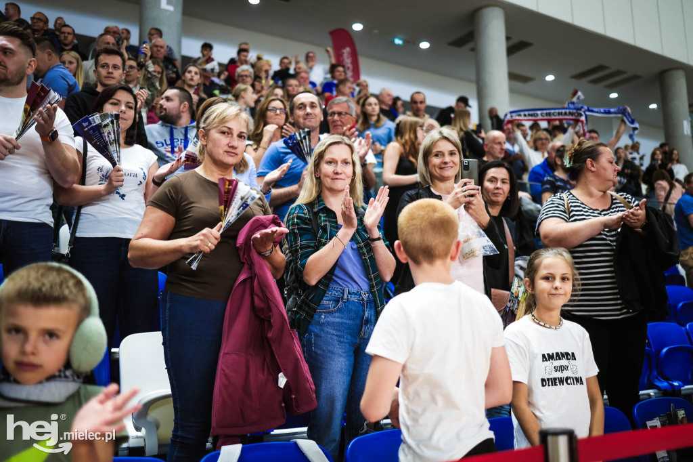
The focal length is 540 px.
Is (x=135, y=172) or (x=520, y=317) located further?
(x=135, y=172)

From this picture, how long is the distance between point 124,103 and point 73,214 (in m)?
0.67

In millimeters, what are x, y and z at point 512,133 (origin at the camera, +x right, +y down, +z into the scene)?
(2336, -1365, 7590)

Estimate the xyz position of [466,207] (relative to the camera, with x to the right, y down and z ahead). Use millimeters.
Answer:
(588, -114, 2641)

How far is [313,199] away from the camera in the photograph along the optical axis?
8.07ft

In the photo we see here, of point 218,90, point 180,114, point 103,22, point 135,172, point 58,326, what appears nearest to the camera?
point 58,326

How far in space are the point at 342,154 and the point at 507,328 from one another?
105cm

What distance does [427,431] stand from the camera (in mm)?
1384

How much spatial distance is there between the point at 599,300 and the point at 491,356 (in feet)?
4.93

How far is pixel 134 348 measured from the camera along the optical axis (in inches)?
98.0

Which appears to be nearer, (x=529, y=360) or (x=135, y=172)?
(x=529, y=360)

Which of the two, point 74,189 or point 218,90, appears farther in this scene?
point 218,90

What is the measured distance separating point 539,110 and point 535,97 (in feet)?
30.4

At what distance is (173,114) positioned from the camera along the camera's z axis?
12.3 feet

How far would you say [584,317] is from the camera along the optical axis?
2705 mm

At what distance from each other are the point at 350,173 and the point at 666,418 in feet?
6.27

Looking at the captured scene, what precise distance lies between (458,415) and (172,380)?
41.3 inches

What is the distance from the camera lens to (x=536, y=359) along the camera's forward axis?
2.10 metres

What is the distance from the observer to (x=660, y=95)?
14156 mm

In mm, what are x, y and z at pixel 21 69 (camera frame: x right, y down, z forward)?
(-1461, -726, 2430)

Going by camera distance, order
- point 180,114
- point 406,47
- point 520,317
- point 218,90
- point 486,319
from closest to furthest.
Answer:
point 486,319 → point 520,317 → point 180,114 → point 218,90 → point 406,47

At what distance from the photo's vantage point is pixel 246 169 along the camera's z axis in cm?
259

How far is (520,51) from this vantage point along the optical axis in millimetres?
11930
